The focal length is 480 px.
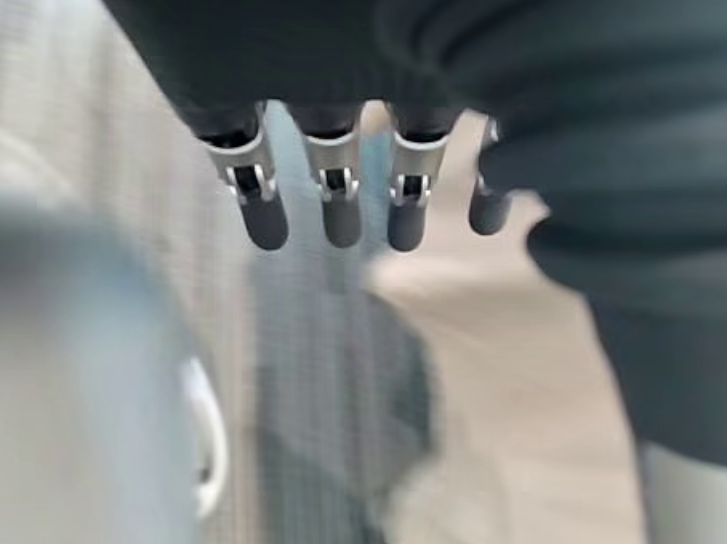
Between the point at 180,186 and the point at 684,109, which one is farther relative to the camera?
the point at 180,186

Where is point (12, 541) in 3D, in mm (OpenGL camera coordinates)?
(-84, -65, -115)

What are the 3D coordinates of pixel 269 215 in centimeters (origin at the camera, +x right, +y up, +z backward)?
(-3.1, 1.9, -15.9)

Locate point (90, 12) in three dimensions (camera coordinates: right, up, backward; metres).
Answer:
(-0.329, 0.313, -0.584)

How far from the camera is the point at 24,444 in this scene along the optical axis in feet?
0.390

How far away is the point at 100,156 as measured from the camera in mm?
553

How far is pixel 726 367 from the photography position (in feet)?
0.207

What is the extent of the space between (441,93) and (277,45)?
0.102ft

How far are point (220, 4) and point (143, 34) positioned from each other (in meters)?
0.016

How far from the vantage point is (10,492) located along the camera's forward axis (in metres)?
0.116

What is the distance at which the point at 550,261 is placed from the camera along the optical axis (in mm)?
72

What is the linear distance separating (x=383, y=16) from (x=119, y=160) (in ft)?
1.892

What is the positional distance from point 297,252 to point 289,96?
0.543m

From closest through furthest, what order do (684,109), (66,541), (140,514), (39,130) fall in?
(684,109) < (66,541) < (140,514) < (39,130)

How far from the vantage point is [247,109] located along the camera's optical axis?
0.113 m

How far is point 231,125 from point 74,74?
0.567m

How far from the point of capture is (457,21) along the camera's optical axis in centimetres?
6.1

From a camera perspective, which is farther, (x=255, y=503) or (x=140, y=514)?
(x=255, y=503)

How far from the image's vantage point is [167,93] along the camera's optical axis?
0.309 feet

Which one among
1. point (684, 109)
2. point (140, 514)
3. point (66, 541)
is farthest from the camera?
point (140, 514)

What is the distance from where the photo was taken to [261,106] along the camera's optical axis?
0.130 m

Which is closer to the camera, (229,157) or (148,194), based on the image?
(229,157)

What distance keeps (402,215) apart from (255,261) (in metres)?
0.456
